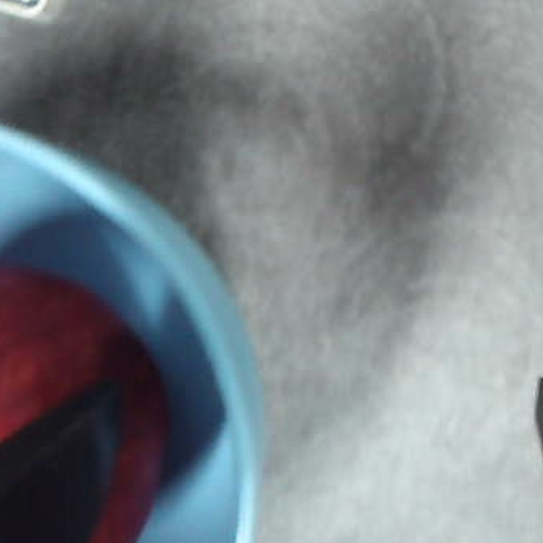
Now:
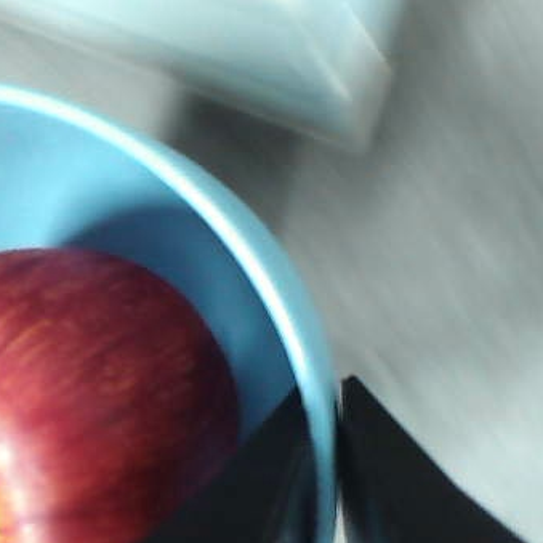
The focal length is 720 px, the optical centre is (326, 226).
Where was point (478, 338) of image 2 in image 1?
[258, 249]
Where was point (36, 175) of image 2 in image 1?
out of view
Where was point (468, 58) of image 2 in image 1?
out of view
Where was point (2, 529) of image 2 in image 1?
out of view
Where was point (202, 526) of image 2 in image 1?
on the gripper
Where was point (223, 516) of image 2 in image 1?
on the gripper
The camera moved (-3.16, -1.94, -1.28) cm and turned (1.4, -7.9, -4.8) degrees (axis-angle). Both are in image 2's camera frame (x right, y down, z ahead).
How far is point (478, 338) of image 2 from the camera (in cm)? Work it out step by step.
Same point in image 1: (258, 249)
Lens distortion: small
Without the rotation = (258, 249) rotated by (-1.4, 7.9, 4.8) degrees = (355, 265)
Shift in x = 355 - 478 = -123 px
Pixels from centre = 355 - 326 = 29 px
Depth = (focal length * move right - pixels from centre * move ahead) / shift = (720 * (-3.16) - 29 * (-1.28)) / (-123) = (-2275.2 - (-37.12)) / (-123) = -2238.08 / (-123) = 18.2 cm
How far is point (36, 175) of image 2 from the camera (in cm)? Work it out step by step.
Same point in image 1: out of view, so can't triangulate
Depth ~ 14.6 cm
